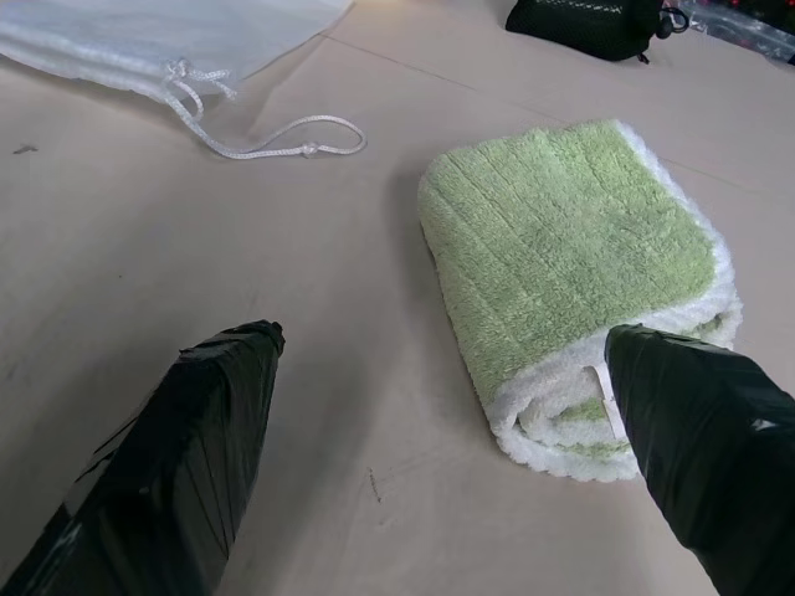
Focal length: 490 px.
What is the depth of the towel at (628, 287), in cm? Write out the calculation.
Actual size ~ 9.9 cm
Endpoints: (457, 339), (730, 257)
Apparent size = sqrt((730 - 457)**2 + (339 - 257)**2) = 285 px
Depth = focal length * actual size / apparent size = 490 * 9.9 / 285 = 17.0 cm
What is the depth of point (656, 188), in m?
0.191
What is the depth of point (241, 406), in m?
0.078
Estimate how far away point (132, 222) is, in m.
0.184
